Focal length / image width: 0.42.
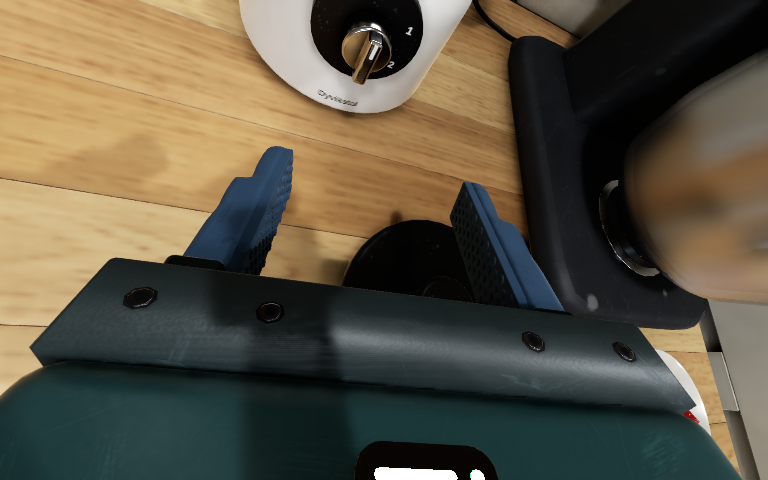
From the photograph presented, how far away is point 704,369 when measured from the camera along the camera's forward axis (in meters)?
0.410

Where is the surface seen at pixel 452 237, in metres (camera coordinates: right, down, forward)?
(0.056, -0.002, 0.275)

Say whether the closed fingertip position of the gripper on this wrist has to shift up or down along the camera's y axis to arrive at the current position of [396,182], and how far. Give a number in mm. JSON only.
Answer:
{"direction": "up", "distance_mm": 26}

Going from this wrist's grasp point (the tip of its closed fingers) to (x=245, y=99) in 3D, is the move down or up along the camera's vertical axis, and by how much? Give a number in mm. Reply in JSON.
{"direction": "up", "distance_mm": 84}

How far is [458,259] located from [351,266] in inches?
3.54

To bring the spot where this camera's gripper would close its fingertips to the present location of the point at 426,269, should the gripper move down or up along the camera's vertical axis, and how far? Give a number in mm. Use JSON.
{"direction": "down", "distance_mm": 46}

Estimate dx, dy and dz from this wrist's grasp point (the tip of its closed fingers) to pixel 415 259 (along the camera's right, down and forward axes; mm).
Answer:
(27, 39, 102)

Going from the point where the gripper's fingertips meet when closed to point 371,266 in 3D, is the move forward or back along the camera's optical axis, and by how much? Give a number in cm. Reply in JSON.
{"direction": "forward", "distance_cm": 8.6}

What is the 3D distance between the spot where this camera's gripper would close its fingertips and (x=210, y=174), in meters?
0.145

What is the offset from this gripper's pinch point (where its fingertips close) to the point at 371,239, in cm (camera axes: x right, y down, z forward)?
(-0.6, 2.4, 9.4)

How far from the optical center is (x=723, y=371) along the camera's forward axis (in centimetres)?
56.1

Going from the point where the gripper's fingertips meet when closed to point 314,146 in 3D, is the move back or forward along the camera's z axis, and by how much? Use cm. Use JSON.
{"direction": "forward", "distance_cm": 12.3}

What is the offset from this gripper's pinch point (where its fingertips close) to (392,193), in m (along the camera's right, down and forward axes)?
(0.010, -0.016, 0.142)

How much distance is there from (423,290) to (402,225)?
2.12 inches

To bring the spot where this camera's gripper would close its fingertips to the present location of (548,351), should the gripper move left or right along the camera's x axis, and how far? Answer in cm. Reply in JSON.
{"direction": "right", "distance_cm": 3.5}

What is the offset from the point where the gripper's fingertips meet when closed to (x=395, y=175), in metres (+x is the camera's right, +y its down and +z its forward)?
(0.013, -0.033, 0.149)

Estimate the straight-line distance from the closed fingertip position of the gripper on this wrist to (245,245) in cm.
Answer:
7.5

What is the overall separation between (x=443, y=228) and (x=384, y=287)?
75 mm

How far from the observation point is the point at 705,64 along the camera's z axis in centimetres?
31.6

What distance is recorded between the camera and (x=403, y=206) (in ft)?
0.963
